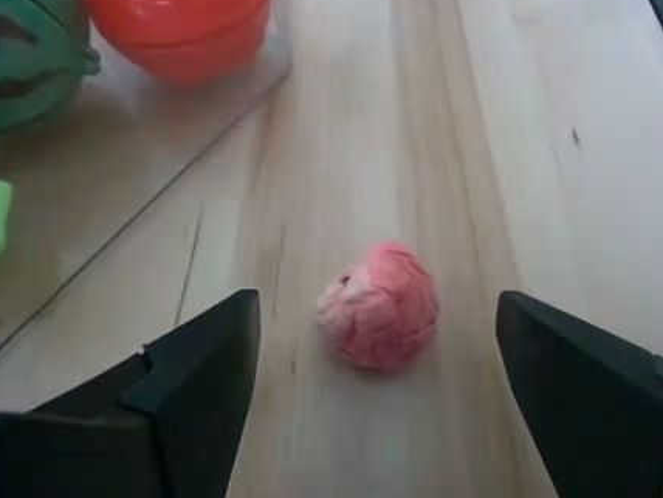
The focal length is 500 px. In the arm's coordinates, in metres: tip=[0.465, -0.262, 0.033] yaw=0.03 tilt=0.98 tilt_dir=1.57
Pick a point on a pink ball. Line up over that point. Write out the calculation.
Pink ball: at (377, 306)
Spot straight below the gripper: (380, 311)
Error right in the picture ~ -0.001 m
Error up in the picture ~ 0.001 m
Picture right, in the arm's axes = (cos(yaw), sin(yaw)) = (cos(0.03), sin(0.03)) = (1.000, 0.030)
Picture up, in the arm's axes = (-sin(yaw), cos(yaw)) = (-0.030, 1.000)
Move = error right * picture right + error up * picture up = -0.001 * (1.000, 0.030) + 0.001 * (-0.030, 1.000) = (-0.001, 0.001) m
Goal = tip + move = (0.465, -0.262) + (-0.001, 0.001) = (0.464, -0.261) m
Distance to move = sqrt((-0.001)**2 + 0.001**2) = 0.001 m
Lined up already (within 0.02 m)? 0.001 < 0.02, so yes
